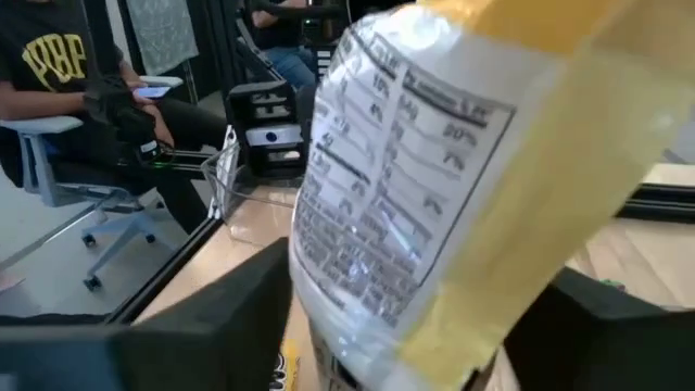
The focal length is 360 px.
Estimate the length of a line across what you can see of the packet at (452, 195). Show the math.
True size ≈ 6.2 cm
Endpoints: (299, 195), (627, 195)
Size in the image = 627 - 299 = 328 px
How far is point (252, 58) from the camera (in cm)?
50.0
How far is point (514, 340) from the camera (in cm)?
8.7
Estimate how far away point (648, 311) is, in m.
0.062
